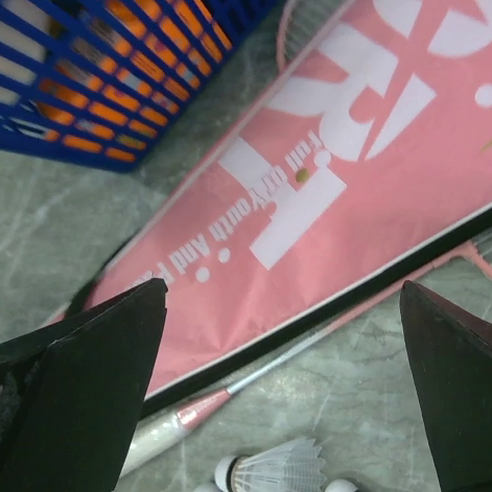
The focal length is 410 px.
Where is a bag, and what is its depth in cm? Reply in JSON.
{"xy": [373, 168], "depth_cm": 28.5}
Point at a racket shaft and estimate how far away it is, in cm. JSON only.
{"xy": [284, 356], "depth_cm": 31.2}
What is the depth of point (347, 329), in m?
0.314
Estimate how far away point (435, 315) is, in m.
0.111
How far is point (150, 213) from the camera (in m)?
0.373
